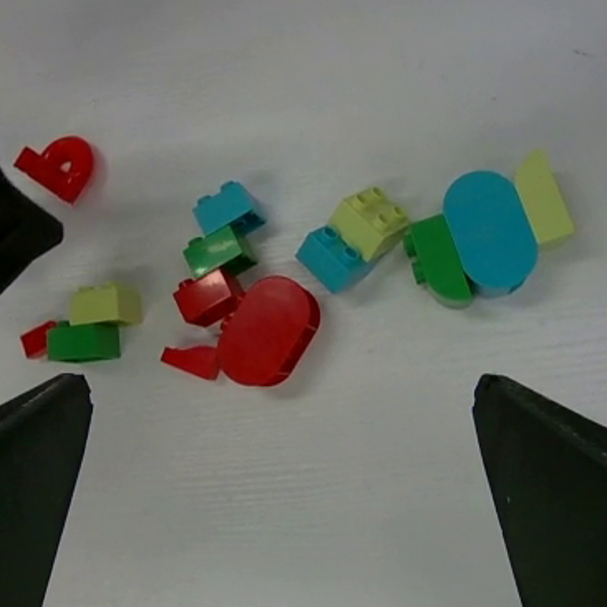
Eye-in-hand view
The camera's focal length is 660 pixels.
Moving leftward in the image from the yellow-green brick at column 370, row 221, is the gripper heading away from or toward the green brick at column 223, row 249?
Answer: toward
Making a two-panel strip of the green brick at column 223, row 249 and the yellow-green brick at column 370, row 221 arranged as they are in the photo, which panel goes on the right, the yellow-green brick at column 370, row 221 or the green brick at column 223, row 249?
Answer: the yellow-green brick
